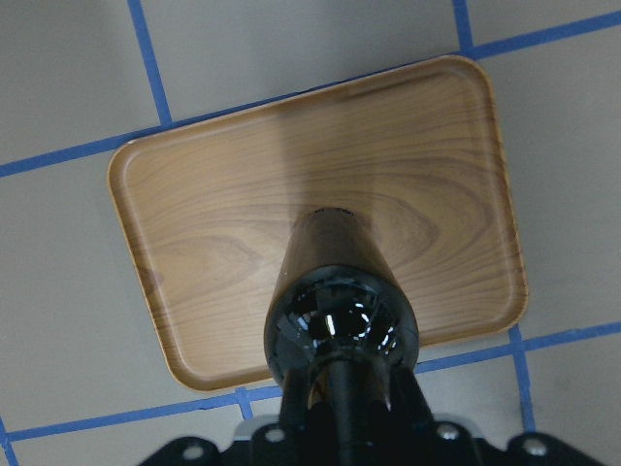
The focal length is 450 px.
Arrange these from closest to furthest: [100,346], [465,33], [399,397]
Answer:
[399,397] < [465,33] < [100,346]

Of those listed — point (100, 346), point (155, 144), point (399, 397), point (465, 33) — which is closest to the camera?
point (399, 397)

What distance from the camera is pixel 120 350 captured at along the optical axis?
402mm

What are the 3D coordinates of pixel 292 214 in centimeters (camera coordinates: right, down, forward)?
(-1.8, -1.5, 36.8)

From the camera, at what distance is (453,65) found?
0.337m

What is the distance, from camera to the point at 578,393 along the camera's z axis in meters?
0.386

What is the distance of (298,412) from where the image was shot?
12.9cm

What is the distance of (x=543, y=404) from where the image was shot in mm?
390

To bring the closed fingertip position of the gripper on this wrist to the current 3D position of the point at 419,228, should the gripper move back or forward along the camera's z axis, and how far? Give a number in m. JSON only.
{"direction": "forward", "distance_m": 0.204}

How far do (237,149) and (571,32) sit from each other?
0.883ft

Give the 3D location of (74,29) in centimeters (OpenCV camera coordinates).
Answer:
(-19.0, -16.0, 35.3)

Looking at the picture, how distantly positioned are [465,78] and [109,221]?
0.310 meters

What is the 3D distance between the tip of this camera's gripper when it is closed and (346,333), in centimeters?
2.6

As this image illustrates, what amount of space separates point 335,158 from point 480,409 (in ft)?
0.829

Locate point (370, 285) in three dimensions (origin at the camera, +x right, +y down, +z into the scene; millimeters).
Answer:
(24, 23, 193)

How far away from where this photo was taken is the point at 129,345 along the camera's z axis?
15.75 inches

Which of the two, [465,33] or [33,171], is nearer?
[465,33]

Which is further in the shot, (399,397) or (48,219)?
(48,219)

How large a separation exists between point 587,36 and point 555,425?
32.2 cm

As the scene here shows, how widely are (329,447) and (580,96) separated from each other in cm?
33.9

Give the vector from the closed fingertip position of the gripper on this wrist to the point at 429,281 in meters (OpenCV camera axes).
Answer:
(0.083, -0.018, 0.211)

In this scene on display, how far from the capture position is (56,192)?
0.378 meters

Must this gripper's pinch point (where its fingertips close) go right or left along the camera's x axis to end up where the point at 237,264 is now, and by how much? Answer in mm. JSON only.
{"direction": "left", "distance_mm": 77}

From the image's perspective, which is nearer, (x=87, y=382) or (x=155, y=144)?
(x=155, y=144)

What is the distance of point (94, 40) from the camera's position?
0.354 meters

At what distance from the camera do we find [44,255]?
38.9 centimetres

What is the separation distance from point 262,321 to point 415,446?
0.279 meters
